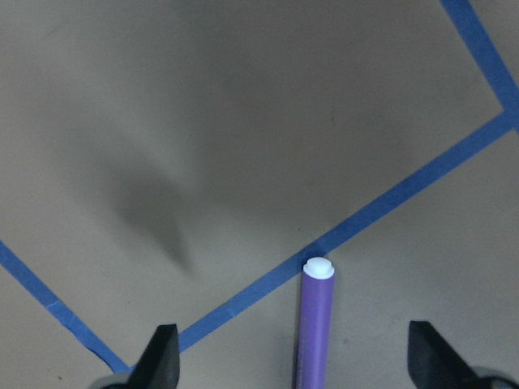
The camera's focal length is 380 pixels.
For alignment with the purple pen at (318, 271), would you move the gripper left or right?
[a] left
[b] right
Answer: b
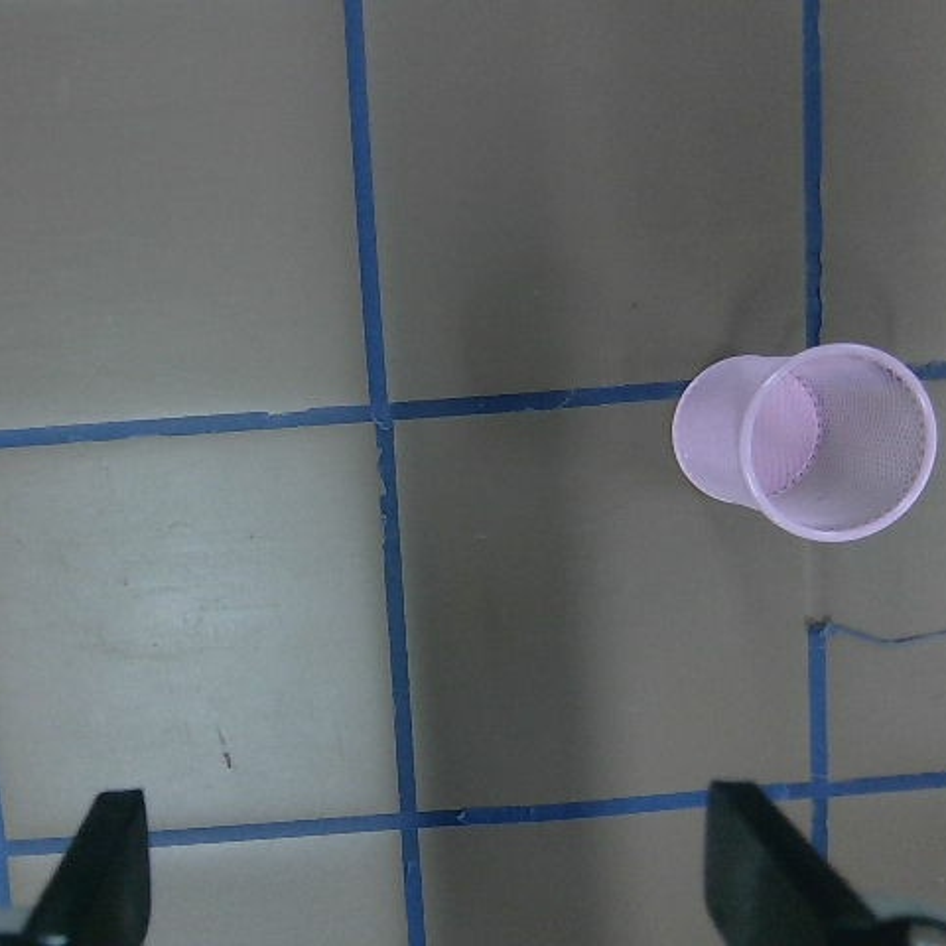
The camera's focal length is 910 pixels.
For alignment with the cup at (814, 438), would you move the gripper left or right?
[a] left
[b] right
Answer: b
